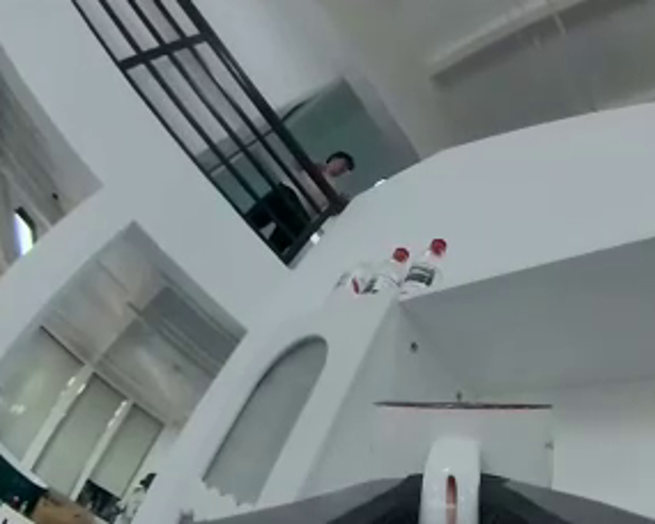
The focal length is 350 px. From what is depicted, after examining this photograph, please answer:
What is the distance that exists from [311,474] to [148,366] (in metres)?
4.864

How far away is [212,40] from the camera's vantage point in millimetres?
2517

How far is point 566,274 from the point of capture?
0.305 metres

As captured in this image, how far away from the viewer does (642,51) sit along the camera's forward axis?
8.920 ft

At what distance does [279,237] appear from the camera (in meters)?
2.659

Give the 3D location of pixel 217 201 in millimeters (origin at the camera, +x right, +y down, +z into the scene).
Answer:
(-616, -337, 2031)

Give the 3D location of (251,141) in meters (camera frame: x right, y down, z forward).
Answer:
(-0.588, -0.895, 2.703)

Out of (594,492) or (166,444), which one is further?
(166,444)

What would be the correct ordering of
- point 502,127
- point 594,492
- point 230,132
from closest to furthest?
point 594,492 < point 230,132 < point 502,127

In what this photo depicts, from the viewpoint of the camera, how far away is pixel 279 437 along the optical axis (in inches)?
15.69

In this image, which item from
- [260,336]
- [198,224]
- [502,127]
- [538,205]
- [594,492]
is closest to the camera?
[594,492]

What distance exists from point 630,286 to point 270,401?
0.484 metres

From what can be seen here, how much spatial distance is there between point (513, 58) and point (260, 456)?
4823 millimetres

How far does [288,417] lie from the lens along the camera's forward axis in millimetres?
417

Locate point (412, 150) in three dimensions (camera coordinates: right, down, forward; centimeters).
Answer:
(87.7, -124.4, 373.3)

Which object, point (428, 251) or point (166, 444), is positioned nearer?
point (428, 251)

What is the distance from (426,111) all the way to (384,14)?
141.7 cm

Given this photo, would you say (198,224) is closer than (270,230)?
Yes

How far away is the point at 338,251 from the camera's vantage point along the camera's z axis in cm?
186.7

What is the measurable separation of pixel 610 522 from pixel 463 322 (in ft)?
1.293

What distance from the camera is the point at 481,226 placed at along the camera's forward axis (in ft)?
3.391

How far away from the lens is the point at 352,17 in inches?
144.80

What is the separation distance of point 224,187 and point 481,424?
257.6cm
